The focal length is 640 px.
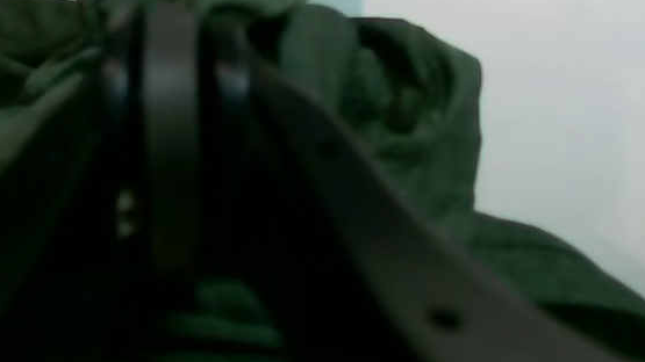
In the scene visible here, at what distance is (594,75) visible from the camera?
0.722 feet

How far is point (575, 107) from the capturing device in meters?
0.22

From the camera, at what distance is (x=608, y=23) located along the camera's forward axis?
22.1cm

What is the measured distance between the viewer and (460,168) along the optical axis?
21.0 centimetres

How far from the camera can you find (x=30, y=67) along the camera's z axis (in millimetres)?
239

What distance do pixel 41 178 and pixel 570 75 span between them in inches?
7.39

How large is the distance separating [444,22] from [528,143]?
0.05 metres

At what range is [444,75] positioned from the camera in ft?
0.67

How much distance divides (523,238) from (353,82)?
0.222ft

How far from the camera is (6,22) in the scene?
0.796ft

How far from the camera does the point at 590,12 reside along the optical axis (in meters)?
0.22

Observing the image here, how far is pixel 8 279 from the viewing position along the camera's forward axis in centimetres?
6.0

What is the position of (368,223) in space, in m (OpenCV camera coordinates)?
(0.005, 0.004, 0.073)

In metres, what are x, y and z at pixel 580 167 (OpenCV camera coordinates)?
(0.077, -0.005, 0.217)

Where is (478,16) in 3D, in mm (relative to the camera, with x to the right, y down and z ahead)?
(52, -57, 228)
